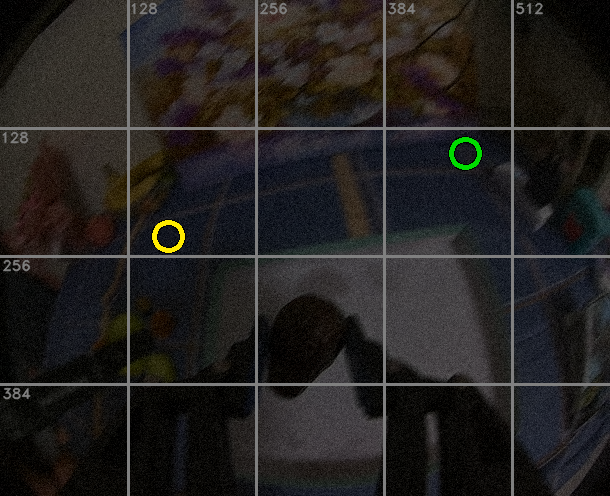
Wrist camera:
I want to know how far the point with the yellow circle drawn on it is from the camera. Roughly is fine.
36 centimetres
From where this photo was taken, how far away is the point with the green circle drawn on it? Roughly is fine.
32 centimetres
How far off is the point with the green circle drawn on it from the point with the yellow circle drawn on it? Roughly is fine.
55 centimetres
